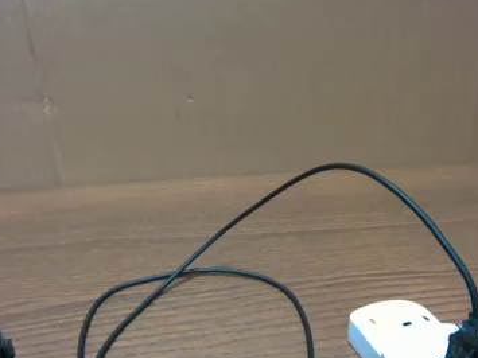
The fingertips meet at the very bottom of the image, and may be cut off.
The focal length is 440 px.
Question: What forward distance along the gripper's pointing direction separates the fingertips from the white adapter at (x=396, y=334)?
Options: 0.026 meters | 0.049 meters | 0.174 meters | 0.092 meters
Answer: 0.174 meters

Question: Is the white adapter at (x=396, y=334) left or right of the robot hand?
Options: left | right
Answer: right

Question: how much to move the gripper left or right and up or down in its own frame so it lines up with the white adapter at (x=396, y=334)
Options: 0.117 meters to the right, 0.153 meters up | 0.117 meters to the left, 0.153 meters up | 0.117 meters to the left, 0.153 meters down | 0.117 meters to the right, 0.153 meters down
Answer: 0.117 meters to the right, 0.153 meters down

